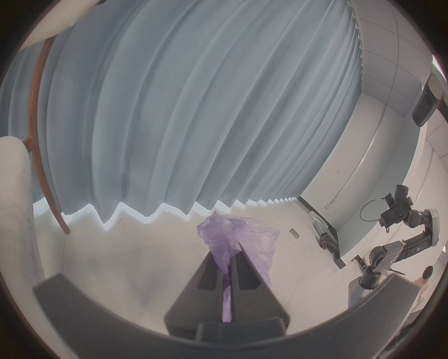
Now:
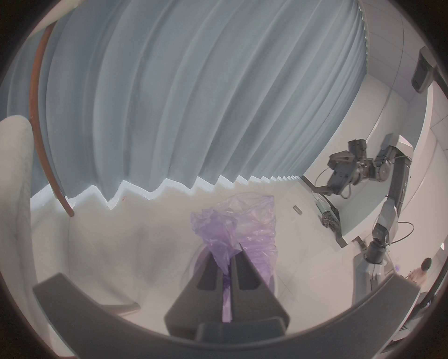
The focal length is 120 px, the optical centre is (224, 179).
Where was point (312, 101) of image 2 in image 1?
[309, 125]
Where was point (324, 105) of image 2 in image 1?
[320, 128]
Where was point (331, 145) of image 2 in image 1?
[327, 165]
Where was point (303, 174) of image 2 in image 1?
[300, 195]
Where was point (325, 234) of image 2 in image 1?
[323, 255]
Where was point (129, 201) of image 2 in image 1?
[125, 224]
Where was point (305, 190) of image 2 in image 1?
[302, 211]
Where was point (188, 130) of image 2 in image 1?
[187, 158]
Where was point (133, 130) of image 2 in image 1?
[132, 156]
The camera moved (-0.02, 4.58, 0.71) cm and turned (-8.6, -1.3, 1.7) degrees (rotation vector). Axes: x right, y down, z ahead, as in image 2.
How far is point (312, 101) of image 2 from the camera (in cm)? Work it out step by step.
Match in image 1: (309, 125)
Lens distortion: too large to triangulate
Depth by eye ≈ 73.6 cm
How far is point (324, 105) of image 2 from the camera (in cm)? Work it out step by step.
Match in image 1: (320, 128)
Lens distortion: too large to triangulate
Depth by eye ≈ 85.1 cm
